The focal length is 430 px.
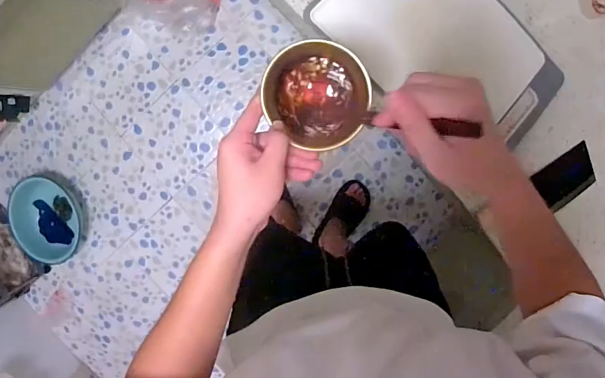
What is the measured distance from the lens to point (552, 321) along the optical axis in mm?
348

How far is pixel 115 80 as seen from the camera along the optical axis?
140.8 centimetres

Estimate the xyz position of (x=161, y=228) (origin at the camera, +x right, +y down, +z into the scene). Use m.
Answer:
(-0.504, 0.152, 1.496)

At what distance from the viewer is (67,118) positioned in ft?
4.767

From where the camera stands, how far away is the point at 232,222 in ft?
1.362

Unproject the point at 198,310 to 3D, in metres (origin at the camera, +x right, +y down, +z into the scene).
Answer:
(-0.103, 0.126, 0.416)

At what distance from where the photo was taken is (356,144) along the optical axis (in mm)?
1510

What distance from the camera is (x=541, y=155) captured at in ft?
2.335

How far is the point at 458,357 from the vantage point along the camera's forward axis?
0.375 m

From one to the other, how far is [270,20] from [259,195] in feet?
3.727

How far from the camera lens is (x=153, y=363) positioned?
0.404 metres

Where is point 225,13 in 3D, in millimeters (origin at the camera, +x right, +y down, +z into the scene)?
(-270, -619, 1416)

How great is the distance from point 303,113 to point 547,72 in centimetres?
52.0

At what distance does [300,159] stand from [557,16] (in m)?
0.615

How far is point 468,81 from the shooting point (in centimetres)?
31.4
